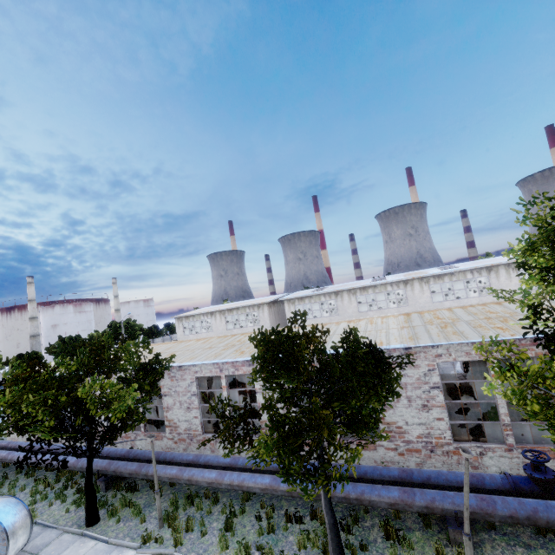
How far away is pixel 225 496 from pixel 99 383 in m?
7.03

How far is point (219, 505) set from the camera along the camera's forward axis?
11.1 m

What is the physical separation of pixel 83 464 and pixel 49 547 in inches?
153

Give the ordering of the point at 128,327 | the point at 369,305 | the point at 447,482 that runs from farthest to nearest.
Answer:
the point at 128,327 > the point at 369,305 > the point at 447,482

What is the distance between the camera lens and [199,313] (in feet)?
138

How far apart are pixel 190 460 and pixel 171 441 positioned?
413cm

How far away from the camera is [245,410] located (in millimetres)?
7875

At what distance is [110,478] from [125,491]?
1299 mm

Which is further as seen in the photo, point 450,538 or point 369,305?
point 369,305

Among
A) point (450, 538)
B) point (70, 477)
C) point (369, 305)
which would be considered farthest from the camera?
point (369, 305)

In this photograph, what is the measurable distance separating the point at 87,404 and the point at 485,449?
14.7 m

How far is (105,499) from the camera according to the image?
12.7m

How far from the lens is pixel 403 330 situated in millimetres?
13469

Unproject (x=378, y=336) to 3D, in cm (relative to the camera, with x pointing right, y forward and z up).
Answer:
(490, 1347, -284)

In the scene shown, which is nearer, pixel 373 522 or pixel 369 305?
pixel 373 522

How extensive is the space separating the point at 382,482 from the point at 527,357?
6.78 meters

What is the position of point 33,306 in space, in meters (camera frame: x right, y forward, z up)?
(-65.54, 74.50, -7.80)

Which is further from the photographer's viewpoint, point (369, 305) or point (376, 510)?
point (369, 305)

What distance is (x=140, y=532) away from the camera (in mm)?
10320

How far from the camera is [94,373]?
12586 millimetres

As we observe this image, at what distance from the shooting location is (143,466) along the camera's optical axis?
1261 centimetres

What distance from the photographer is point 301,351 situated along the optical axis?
822 cm

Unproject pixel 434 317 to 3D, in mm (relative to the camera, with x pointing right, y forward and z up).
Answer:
(8282, 14602, -2122)
